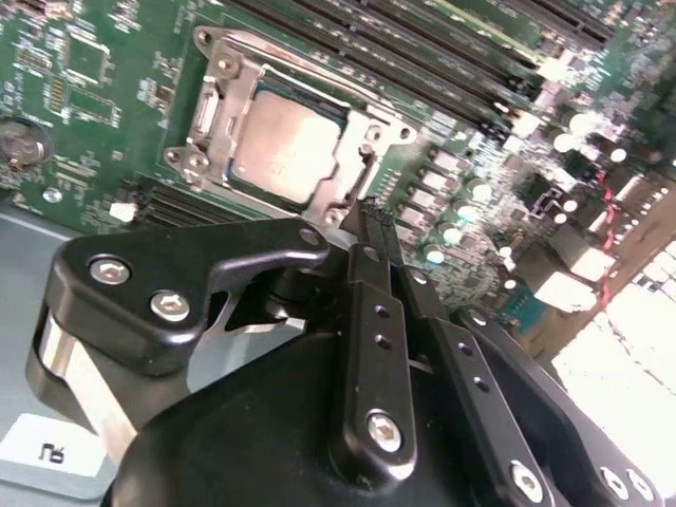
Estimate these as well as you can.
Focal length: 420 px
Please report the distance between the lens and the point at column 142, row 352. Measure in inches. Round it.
Approx. 3 in.
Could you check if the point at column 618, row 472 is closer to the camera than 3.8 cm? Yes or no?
No.
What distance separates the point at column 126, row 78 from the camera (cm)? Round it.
Approx. 18 cm.
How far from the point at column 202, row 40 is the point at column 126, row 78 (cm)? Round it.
Approx. 4 cm.
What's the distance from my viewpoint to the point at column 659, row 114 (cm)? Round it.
Approx. 18 cm.
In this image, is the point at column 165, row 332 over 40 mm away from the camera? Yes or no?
Yes.
